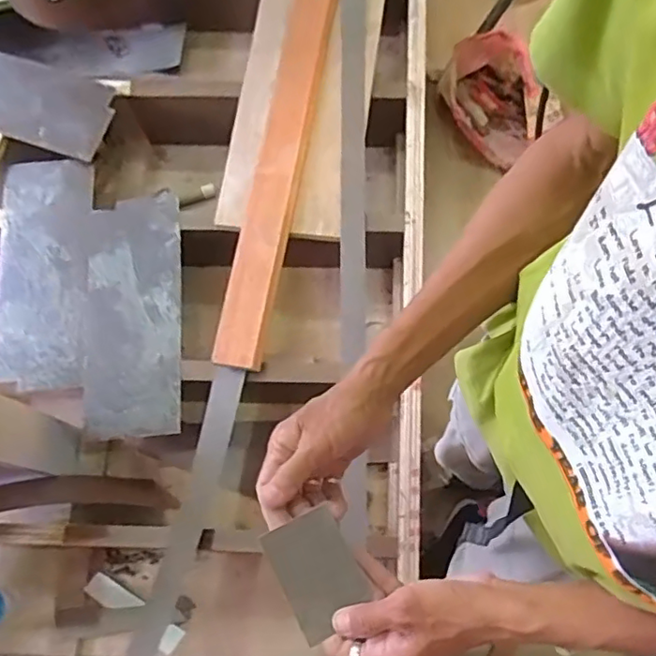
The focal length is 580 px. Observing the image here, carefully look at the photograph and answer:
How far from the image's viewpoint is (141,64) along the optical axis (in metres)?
1.44

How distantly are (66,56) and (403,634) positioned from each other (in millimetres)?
1508

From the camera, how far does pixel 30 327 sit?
109.7 centimetres

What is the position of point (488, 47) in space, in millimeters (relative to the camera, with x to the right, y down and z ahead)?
(413, -686, 1549)

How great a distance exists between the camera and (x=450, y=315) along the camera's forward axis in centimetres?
44.9

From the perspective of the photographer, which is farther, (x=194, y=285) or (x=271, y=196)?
(x=194, y=285)

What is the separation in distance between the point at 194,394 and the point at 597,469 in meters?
0.98

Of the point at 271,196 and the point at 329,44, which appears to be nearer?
the point at 271,196

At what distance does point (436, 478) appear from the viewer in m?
1.24

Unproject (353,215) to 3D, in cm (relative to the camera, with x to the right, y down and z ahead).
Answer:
(6.0, -22.2, 125.2)

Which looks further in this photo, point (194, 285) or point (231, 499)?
point (194, 285)

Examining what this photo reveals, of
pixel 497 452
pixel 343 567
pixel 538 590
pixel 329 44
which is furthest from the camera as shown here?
pixel 329 44

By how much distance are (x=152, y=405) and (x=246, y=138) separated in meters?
0.52

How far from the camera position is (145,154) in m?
1.39

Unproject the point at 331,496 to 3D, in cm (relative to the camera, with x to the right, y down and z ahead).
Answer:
(0.4, 14.3, 47.0)

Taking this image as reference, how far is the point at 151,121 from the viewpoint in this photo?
1322 mm

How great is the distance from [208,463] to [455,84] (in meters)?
1.11

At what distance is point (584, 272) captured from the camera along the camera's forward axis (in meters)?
0.28

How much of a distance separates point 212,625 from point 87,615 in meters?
0.23

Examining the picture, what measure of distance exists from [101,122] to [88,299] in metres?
0.36

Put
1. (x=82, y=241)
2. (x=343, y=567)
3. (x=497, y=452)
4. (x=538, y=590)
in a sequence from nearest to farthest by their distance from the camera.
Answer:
(x=538, y=590) → (x=343, y=567) → (x=497, y=452) → (x=82, y=241)

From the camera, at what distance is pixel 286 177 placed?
1151 millimetres

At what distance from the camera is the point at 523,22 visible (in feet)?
5.52
